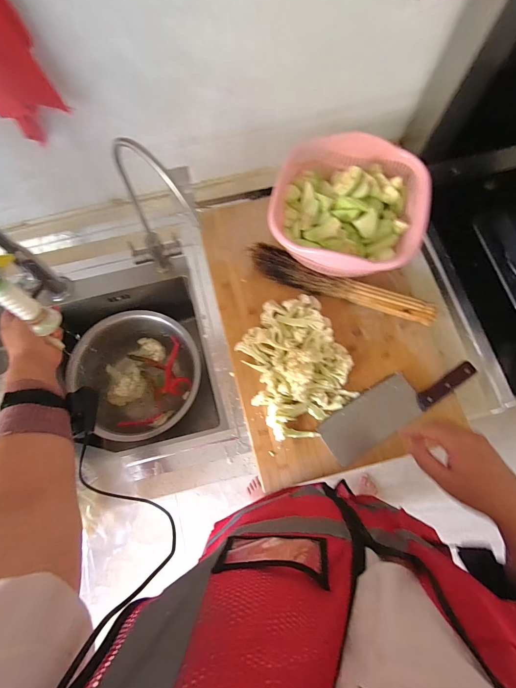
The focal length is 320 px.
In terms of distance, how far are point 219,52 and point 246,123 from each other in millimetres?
112

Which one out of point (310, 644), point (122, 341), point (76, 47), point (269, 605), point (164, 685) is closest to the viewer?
point (164, 685)

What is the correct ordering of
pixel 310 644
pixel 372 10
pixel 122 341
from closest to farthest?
pixel 310 644 < pixel 372 10 < pixel 122 341

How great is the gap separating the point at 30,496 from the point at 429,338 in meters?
0.684

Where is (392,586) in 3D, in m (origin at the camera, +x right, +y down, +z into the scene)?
(0.107, 0.195, 0.243)

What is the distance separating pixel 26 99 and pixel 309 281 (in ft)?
1.645

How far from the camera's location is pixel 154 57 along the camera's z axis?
1.641 feet

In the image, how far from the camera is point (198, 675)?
0.169 m

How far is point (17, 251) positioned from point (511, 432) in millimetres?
1696

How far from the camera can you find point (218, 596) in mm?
223

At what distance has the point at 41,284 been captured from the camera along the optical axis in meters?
0.628

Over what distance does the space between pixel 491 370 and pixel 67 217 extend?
920 mm

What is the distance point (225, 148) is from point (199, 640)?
73.1 cm

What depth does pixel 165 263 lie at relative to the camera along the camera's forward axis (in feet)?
2.239

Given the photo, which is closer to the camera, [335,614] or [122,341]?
[335,614]

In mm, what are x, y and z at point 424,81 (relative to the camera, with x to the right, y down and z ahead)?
(291, -457, 631)

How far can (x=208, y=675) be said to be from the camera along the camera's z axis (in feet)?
0.554

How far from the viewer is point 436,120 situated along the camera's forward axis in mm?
641

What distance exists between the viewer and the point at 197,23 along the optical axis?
19.48 inches

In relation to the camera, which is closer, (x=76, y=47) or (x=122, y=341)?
(x=76, y=47)

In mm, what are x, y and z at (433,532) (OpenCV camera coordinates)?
(265, 290, 473)

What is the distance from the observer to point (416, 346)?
25.12 inches

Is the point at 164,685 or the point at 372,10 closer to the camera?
the point at 164,685
